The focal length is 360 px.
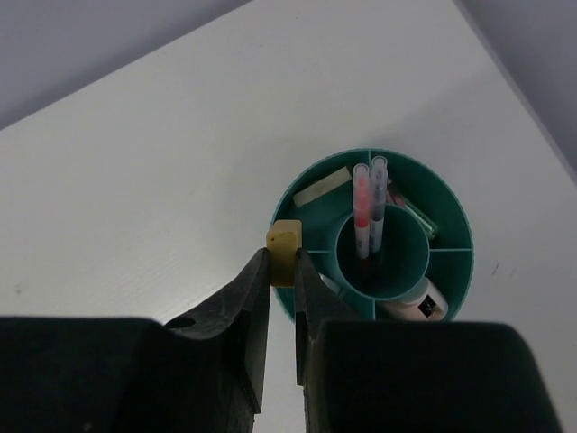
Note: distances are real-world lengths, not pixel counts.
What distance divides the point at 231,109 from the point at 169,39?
9.5 centimetres

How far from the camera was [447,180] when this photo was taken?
14.10 inches

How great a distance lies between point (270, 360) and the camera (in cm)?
32.8

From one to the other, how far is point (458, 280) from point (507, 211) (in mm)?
146

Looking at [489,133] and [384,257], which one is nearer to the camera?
[384,257]

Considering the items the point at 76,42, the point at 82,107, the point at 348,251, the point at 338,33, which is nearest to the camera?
the point at 348,251

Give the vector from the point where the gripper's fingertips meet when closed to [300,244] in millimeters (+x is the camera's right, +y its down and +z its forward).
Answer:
(8, -6, 6)

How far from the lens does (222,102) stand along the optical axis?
0.355 m

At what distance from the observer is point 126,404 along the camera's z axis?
0.033 meters

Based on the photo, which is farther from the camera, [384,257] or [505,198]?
[505,198]

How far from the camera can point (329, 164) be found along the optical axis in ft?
0.887

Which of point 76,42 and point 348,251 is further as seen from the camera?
point 76,42

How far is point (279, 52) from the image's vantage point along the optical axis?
1.197 feet

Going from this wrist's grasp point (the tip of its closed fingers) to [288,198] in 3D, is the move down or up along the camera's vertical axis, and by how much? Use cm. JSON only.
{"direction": "up", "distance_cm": 3.1}

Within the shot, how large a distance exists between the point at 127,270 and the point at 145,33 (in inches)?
8.77

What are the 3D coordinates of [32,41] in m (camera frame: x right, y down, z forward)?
(-0.206, -0.134, 0.273)

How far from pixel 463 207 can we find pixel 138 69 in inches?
14.00

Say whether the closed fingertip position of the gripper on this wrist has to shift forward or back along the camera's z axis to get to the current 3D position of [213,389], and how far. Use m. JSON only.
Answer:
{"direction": "back", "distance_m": 0.092}

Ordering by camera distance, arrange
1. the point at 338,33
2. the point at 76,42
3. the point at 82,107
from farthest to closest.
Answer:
the point at 338,33
the point at 82,107
the point at 76,42

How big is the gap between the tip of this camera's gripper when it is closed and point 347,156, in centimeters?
13.9

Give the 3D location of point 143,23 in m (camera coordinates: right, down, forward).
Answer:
(-0.138, -0.172, 0.317)

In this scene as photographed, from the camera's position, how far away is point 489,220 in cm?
35.6

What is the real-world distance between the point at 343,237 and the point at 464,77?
24.6 cm

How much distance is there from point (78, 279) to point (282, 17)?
33.0 centimetres

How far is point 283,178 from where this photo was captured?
0.349 meters

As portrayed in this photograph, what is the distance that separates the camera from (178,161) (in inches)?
13.59

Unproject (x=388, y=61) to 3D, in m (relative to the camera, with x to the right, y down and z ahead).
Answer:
(0.096, -0.160, 0.370)
